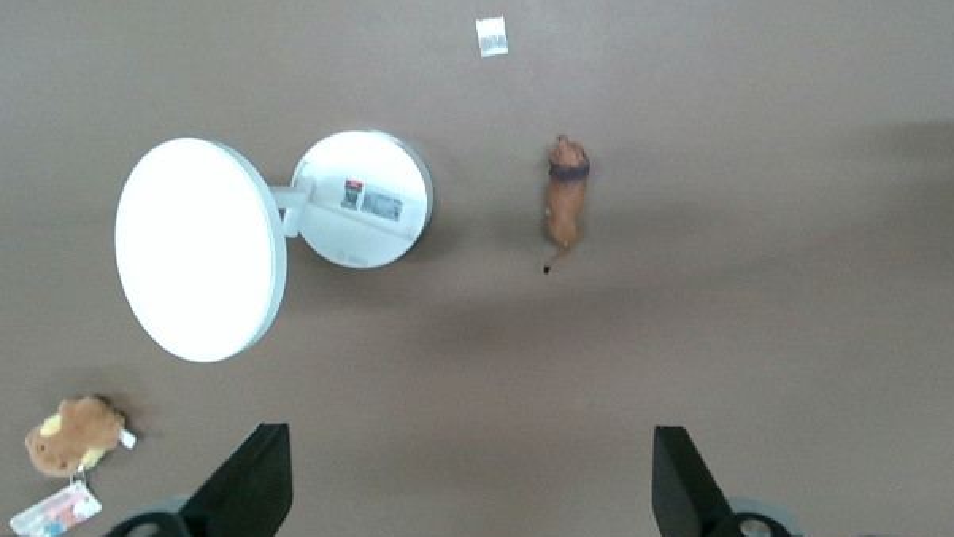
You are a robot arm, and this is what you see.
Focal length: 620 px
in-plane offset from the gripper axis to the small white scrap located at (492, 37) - left by 8 millimetres, up by 175 millimetres
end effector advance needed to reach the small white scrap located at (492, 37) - 382 millimetres
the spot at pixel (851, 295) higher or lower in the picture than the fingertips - higher
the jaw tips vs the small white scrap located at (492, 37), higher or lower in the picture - lower
